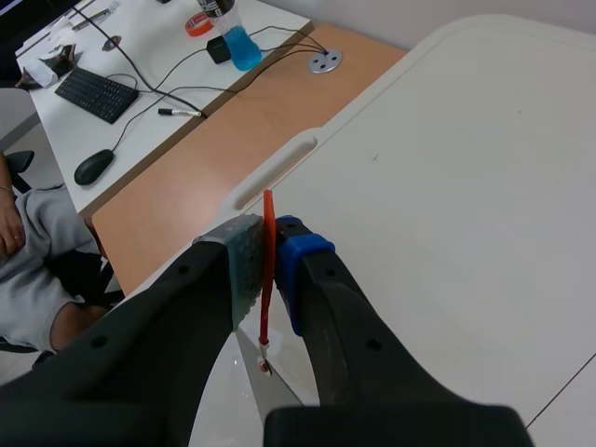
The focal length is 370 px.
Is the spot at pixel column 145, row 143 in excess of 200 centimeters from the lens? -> no
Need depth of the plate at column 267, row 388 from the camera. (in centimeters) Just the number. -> 25.4
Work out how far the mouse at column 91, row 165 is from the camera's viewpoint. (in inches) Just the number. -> 32.8
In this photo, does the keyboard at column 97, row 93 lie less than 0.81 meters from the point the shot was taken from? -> no
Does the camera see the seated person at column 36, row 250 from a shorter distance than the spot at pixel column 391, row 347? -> no
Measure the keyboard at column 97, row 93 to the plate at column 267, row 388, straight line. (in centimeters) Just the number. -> 108.0
